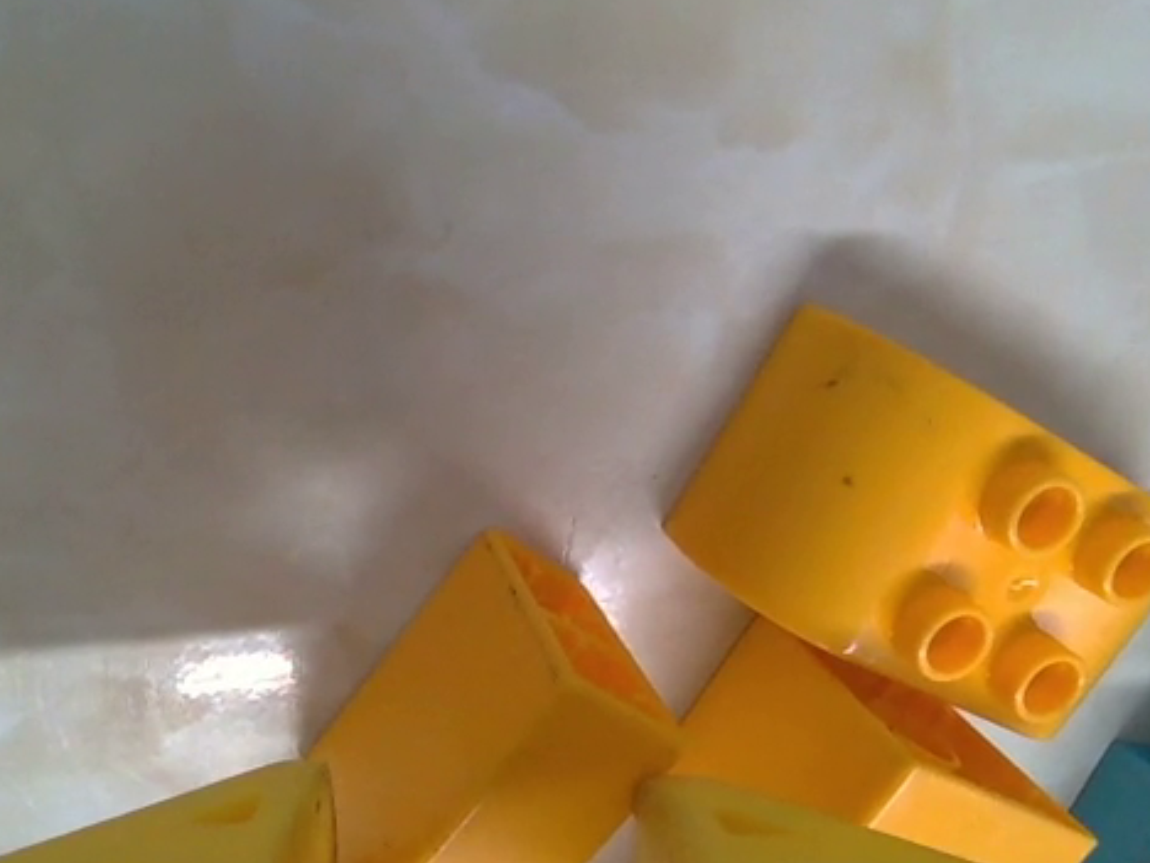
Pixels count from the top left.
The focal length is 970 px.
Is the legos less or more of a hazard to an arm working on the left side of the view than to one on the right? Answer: less
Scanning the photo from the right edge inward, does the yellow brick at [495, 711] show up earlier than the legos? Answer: no
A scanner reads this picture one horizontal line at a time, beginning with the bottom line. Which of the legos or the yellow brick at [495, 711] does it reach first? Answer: the yellow brick
